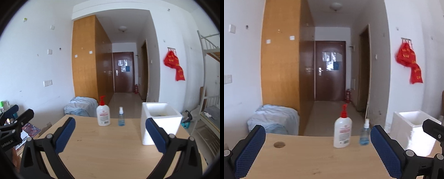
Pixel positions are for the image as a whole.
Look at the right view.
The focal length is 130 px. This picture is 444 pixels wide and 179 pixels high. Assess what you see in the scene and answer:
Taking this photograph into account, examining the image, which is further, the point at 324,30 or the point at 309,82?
the point at 324,30

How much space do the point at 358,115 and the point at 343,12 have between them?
259.5 centimetres

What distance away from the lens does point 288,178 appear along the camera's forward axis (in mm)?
318

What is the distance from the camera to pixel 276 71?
5.314 ft

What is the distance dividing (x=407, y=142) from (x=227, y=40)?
151.7 centimetres

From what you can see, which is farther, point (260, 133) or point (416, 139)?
point (416, 139)

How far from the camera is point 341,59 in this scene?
13.601 feet

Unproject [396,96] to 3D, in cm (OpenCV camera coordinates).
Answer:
(92.3, 9.8, 169.0)

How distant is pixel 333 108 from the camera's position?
3500 mm

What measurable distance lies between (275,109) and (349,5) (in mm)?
2599

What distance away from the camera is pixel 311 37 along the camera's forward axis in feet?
10.130

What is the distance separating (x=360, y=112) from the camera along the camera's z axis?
3.148 meters

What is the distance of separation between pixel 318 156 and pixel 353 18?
11.761 ft

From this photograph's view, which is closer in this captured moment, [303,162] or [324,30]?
[303,162]

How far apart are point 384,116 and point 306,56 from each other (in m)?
1.725

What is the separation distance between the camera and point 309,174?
13.79 inches

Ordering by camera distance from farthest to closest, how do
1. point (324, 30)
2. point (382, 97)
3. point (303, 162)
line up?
point (324, 30) → point (382, 97) → point (303, 162)

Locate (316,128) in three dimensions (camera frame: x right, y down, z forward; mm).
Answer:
(-324, 726, 2266)

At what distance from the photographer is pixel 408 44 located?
1534 mm

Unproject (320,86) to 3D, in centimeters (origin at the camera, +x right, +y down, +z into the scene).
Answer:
(-44.8, -9.5, 421.6)

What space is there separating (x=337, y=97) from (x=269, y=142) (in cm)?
381.9

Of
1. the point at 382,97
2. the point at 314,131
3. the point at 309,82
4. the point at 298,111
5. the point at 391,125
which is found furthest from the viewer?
the point at 309,82

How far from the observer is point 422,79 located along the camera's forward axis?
1684 millimetres
